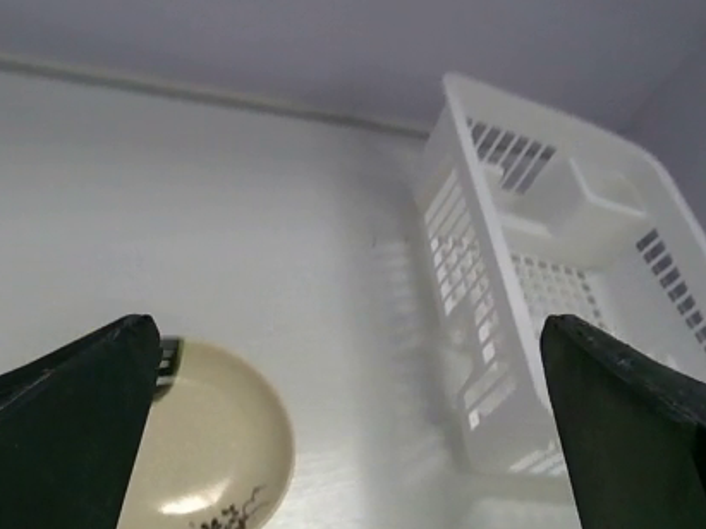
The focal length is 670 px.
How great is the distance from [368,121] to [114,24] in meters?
0.32

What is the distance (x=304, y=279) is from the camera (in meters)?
0.63

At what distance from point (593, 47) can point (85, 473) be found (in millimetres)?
909

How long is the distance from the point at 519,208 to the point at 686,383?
0.74 meters

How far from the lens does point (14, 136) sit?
59.5cm

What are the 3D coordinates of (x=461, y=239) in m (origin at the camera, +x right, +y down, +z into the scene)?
(0.110, -0.025, 0.678)

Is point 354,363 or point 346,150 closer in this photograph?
point 354,363

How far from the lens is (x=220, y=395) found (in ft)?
1.57

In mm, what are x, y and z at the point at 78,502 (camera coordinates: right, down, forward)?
(-45, 39, 111)

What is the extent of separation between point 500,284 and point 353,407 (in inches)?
6.26

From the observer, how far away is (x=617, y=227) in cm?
77.3

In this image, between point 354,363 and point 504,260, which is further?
point 354,363

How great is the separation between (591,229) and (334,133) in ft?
1.06

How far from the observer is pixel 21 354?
0.47 metres

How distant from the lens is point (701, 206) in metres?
0.92

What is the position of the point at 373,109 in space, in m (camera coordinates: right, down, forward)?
(0.027, -0.199, 0.856)

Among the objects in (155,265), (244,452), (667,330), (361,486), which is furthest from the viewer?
(667,330)

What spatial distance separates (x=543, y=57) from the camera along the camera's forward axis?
86.8cm

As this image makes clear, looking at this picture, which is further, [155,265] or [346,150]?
[346,150]

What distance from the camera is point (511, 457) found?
0.55 metres

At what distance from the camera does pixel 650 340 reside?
74.2cm

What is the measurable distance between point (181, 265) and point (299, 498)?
0.22 m

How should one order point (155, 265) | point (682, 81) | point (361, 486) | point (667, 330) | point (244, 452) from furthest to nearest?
point (682, 81)
point (667, 330)
point (155, 265)
point (361, 486)
point (244, 452)
